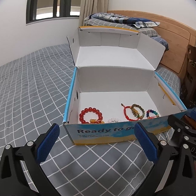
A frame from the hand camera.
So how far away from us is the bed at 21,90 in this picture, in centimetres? Roughly 38.5 centimetres
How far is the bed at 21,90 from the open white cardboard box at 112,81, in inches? Roughly 18.9 inches
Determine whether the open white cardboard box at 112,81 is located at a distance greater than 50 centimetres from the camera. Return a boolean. False
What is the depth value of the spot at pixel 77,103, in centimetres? Roughly 29.7 centimetres
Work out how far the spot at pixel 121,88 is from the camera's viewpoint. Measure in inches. Roughly 15.3 inches
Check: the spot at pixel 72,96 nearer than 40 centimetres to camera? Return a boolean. True
